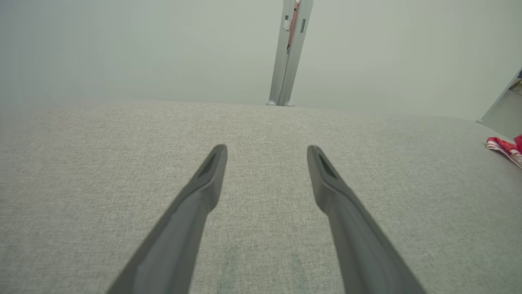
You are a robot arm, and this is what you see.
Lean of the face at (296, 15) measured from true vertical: 3°
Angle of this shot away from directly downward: 51°
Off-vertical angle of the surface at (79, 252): 90°
